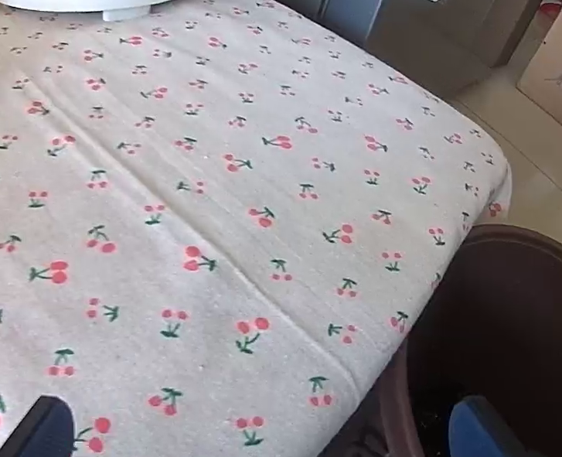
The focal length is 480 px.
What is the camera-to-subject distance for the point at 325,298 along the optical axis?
0.703 ft

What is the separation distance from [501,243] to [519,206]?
589mm

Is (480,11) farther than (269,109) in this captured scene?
Yes

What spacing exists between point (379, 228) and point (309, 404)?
11.1 cm

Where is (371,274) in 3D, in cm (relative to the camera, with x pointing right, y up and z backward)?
(4.5, -2.2, -23.1)

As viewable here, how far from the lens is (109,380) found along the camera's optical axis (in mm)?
165

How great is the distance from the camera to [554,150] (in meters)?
1.031

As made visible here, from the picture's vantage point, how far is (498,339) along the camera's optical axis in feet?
1.314

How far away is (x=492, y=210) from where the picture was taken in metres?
0.366

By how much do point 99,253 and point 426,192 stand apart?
192mm

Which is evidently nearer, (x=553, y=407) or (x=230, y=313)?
(x=230, y=313)

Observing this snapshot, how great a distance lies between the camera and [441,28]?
646mm

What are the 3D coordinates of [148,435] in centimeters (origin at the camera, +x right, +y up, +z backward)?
(-4.8, -7.4, -15.6)

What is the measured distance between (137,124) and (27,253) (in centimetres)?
10.8

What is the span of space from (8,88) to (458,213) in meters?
0.299

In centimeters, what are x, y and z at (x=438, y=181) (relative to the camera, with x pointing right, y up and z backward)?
(10.2, 3.2, -29.5)

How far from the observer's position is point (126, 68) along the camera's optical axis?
1.007 feet

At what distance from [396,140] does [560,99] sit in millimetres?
1092

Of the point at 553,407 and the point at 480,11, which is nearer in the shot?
the point at 553,407

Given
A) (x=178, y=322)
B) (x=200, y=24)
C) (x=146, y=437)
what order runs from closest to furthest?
1. (x=146, y=437)
2. (x=178, y=322)
3. (x=200, y=24)

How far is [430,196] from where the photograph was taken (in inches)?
11.13

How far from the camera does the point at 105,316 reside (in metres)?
0.183

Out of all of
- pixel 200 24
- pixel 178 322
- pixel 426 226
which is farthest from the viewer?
pixel 200 24
